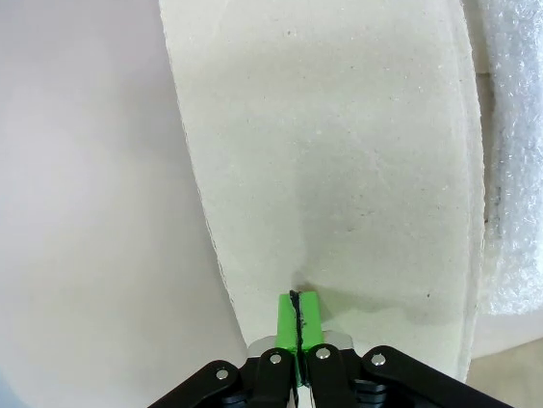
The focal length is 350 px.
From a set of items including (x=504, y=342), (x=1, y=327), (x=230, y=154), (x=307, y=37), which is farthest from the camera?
(x=1, y=327)

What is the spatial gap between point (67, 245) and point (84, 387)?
0.174 m

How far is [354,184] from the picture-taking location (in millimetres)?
134

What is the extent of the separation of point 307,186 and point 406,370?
3.12 inches

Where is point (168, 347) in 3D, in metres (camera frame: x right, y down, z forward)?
(-0.084, 0.117, 0.260)

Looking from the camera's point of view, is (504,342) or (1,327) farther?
(1,327)

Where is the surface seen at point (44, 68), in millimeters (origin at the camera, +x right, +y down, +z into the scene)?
(-163, -99, 200)

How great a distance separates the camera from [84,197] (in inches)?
8.91

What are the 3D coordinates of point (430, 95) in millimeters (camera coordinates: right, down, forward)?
(59, -40, 116)

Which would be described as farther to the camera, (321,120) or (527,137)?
(527,137)

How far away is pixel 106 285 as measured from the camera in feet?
0.811

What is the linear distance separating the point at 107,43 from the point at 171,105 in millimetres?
64

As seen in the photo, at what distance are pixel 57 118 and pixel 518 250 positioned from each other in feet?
1.114

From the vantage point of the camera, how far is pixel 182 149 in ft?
0.687

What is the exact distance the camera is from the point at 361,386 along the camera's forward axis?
0.309 ft

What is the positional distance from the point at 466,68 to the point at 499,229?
13.8 centimetres

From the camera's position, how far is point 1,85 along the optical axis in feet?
0.676

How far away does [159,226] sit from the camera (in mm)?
227

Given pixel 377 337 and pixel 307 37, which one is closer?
pixel 307 37

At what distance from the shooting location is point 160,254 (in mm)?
233

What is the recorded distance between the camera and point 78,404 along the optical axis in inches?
12.17

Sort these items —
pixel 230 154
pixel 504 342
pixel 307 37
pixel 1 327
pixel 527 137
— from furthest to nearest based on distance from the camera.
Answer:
pixel 1 327
pixel 504 342
pixel 527 137
pixel 230 154
pixel 307 37

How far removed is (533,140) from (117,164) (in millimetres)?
275
